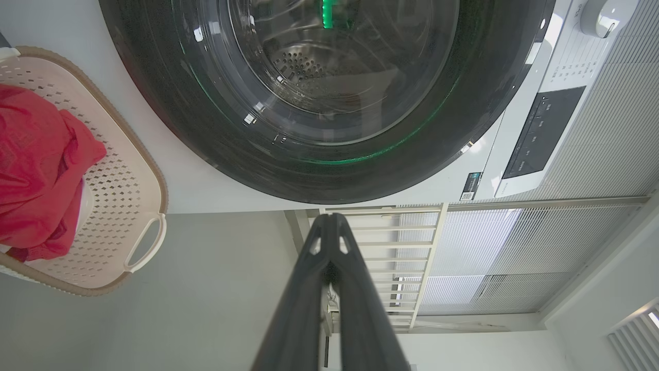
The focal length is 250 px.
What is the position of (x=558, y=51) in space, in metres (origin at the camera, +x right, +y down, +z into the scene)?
(0.264, -0.171, 0.277)

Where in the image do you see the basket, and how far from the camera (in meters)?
(124, 206), 0.435 meters

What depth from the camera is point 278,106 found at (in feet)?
1.252

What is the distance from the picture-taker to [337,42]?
33.3 centimetres

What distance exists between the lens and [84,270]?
382 millimetres

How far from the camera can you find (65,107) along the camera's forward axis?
31.5cm

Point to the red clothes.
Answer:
(36, 170)

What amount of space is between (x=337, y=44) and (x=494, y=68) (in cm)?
19.4

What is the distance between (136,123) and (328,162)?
30.0cm

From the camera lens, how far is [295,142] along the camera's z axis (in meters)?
0.400

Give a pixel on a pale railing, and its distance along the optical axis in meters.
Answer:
(412, 242), 1.725 meters

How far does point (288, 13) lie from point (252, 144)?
0.589 ft

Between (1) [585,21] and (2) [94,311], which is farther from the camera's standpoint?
(2) [94,311]

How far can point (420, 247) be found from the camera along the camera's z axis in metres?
1.729

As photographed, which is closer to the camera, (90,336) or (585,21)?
(585,21)

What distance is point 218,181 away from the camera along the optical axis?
42.0 centimetres

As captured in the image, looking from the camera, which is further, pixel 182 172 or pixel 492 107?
pixel 182 172

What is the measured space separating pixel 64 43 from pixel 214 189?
11.14 inches

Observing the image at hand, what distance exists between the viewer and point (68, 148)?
1.128ft

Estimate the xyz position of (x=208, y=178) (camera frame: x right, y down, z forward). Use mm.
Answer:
(-203, -33, 418)
